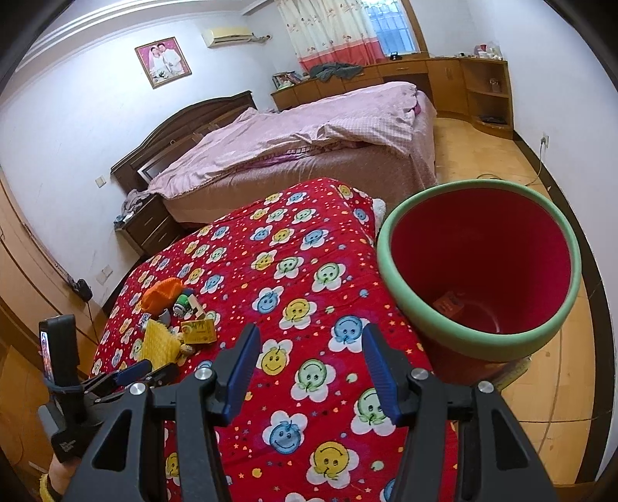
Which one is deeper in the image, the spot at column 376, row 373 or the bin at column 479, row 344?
The bin at column 479, row 344 lies farther out.
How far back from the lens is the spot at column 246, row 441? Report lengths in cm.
Somewhere near 15.7cm.
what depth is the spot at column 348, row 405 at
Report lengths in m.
I'd say 0.156m.
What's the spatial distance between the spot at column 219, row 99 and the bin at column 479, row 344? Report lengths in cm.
Best guess: 318.7cm.
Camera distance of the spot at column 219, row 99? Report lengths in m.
The depth is 2.190m.
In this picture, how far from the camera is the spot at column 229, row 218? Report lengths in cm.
Depth: 46.6cm.
